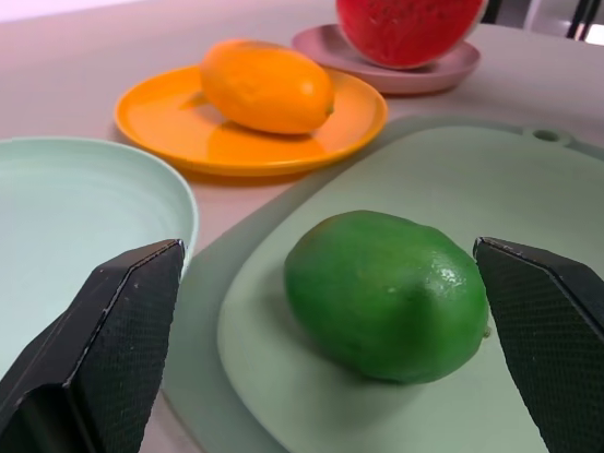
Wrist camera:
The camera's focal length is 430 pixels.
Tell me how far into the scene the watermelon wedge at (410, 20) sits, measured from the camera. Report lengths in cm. 36.5
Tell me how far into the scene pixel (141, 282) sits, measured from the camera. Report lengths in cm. 7.7
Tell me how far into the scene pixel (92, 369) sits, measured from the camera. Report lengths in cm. 6.0
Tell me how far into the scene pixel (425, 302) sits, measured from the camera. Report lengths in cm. 11.2
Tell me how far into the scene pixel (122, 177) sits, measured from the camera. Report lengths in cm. 21.8
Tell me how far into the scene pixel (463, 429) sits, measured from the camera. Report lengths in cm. 12.5
